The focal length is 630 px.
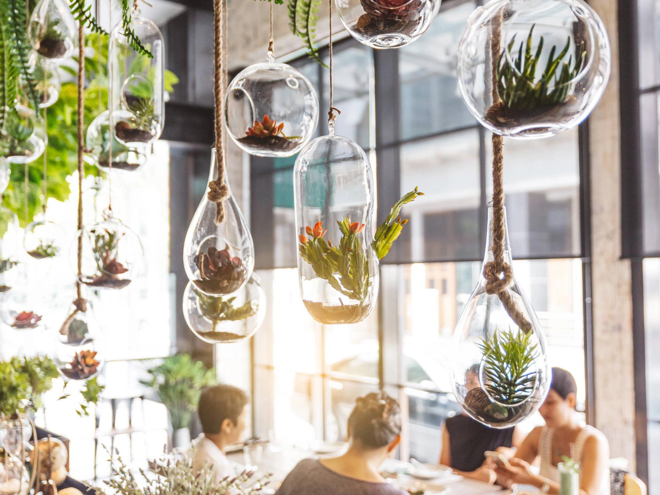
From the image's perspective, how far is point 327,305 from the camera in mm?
722

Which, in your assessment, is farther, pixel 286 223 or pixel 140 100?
pixel 286 223

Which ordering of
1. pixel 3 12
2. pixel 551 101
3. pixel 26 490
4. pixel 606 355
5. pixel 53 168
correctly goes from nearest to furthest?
pixel 551 101 < pixel 3 12 < pixel 26 490 < pixel 53 168 < pixel 606 355

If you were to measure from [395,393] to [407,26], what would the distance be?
152 inches

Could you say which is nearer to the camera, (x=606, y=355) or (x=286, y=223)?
(x=606, y=355)

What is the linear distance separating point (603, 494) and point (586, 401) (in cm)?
53

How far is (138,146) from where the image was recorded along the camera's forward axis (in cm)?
135

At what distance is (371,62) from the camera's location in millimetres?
4367

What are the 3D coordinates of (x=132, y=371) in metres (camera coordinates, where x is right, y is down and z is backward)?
(-1.66, 1.04, -5.27)

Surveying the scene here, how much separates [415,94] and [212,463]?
3.17 m

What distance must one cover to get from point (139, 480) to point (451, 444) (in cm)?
184

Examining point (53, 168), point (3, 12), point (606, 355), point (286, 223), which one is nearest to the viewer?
point (3, 12)

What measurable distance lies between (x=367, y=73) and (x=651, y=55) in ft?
6.33

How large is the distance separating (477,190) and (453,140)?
1.15 ft

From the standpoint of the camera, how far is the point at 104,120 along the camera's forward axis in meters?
1.39

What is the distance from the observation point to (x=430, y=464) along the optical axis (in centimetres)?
344

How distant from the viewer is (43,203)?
1805 mm

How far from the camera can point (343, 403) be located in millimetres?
4748

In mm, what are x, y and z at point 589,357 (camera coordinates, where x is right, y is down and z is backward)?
(1269, 538, -3108)

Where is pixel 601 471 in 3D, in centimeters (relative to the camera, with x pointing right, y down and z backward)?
(115, 95, -270)

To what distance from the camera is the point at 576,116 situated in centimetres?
54

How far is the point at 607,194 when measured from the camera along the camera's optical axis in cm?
301

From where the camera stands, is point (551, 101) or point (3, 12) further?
point (3, 12)
